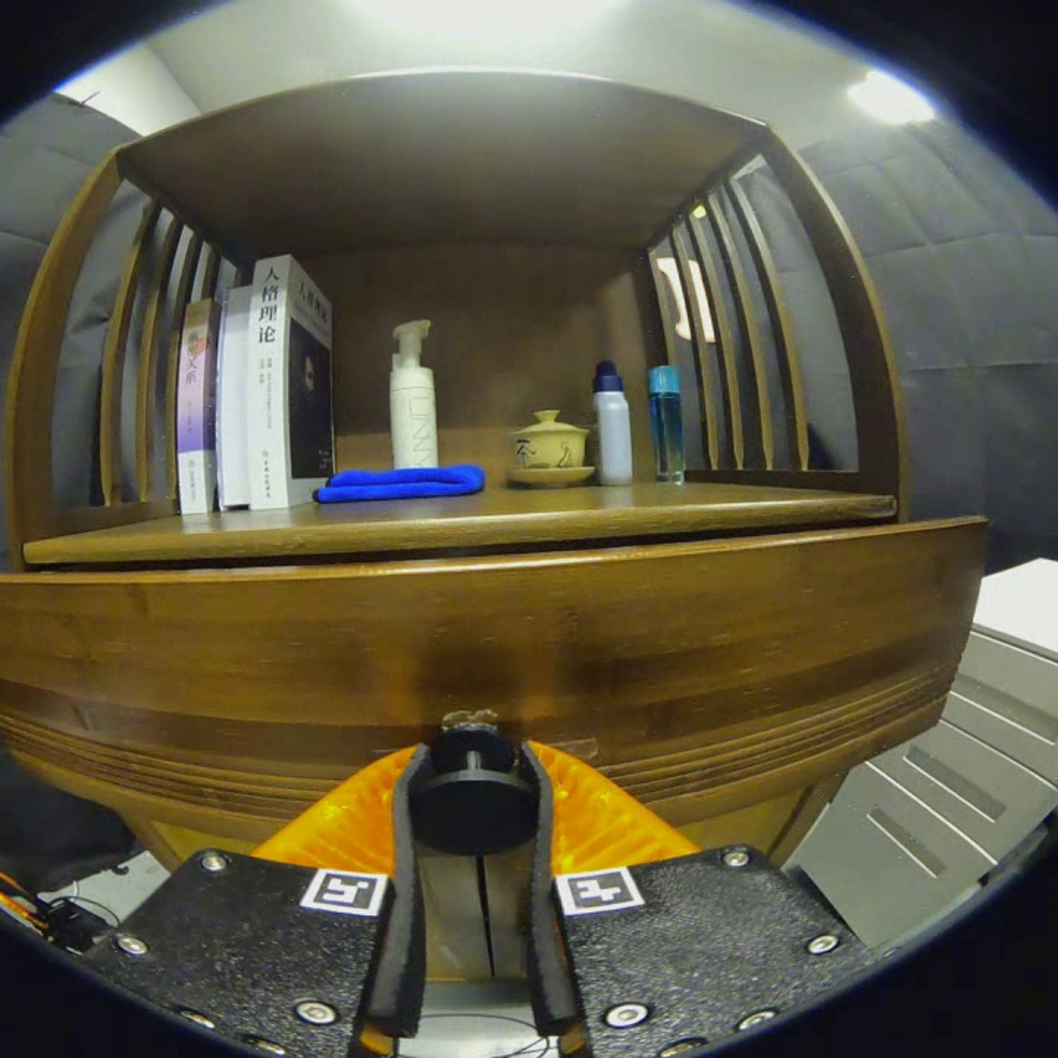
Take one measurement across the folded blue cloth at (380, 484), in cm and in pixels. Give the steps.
Physical size ≈ 14.4 cm
Opposite edges: (319, 488), (486, 478)
Size in pixels = sqrt((486 - 319)^2 + (488 - 478)^2) = 167 px
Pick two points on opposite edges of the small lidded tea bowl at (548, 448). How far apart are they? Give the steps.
Physical size ≈ 6.8 cm
Opposite edges: (513, 448), (585, 448)
Size in pixels = 585 - 513 = 72 px
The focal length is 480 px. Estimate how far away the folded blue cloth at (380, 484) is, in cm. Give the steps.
Distance from the camera = focal length * physical size / size in pixels = 480 * 14.4 / 167 = 41.4 cm
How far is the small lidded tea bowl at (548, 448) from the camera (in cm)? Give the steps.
Distance from the camera = focal length * physical size / size in pixels = 480 * 6.8 / 72 = 45.3 cm
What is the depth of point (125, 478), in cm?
31.4
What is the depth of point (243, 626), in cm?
14.5
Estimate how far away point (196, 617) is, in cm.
14.3
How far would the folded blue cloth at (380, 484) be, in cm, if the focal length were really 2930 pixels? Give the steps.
Distance from the camera = focal length * physical size / size in pixels = 2930 * 14.4 / 167 = 252.6 cm
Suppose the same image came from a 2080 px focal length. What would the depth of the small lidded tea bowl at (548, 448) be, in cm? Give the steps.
Distance from the camera = focal length * physical size / size in pixels = 2080 * 6.8 / 72 = 196.4 cm
